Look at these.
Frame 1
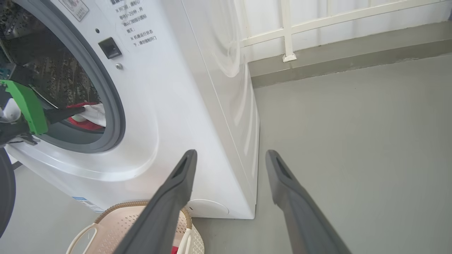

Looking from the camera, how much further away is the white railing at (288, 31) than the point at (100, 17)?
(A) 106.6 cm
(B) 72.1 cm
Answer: (B) 72.1 cm
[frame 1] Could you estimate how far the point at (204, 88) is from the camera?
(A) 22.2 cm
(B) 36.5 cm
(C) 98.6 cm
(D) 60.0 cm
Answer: (A) 22.2 cm
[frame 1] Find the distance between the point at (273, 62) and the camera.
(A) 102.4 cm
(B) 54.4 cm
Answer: (A) 102.4 cm
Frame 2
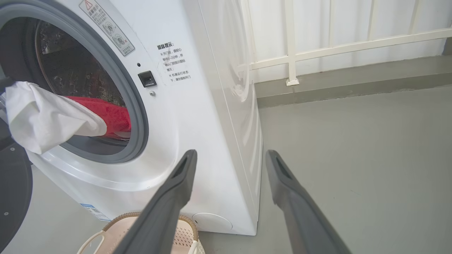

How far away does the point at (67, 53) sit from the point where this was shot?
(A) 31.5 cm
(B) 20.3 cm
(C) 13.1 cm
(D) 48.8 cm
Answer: (D) 48.8 cm
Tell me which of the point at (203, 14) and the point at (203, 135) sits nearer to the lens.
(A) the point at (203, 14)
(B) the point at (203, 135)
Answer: (A) the point at (203, 14)
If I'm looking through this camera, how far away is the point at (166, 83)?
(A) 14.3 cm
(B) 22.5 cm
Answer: (B) 22.5 cm
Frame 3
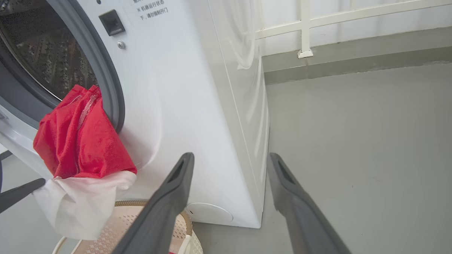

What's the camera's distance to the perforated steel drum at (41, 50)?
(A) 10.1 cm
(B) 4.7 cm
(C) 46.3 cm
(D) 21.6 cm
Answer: (C) 46.3 cm
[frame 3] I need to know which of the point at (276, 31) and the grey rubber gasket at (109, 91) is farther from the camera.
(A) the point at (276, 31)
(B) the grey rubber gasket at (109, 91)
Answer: (A) the point at (276, 31)
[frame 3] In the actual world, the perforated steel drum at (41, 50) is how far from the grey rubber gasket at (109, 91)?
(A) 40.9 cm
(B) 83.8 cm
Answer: (A) 40.9 cm
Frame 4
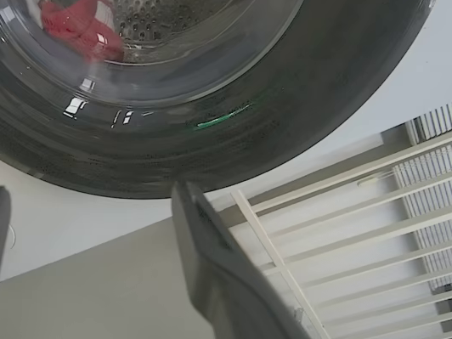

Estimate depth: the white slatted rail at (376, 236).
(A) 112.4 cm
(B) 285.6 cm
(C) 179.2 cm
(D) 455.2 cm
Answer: (C) 179.2 cm
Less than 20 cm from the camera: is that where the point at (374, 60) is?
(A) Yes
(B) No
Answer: (B) No
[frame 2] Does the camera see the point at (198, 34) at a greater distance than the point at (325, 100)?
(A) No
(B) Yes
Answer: (A) No
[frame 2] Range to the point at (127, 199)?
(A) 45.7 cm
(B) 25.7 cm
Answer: (A) 45.7 cm
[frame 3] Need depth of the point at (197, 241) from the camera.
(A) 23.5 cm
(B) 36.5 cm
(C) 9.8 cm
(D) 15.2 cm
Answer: (B) 36.5 cm
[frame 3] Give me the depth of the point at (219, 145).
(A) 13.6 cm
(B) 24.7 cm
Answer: (B) 24.7 cm
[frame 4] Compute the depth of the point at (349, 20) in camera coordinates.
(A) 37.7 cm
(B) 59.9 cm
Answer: (A) 37.7 cm
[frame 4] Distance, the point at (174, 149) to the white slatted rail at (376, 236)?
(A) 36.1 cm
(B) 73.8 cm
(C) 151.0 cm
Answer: (C) 151.0 cm
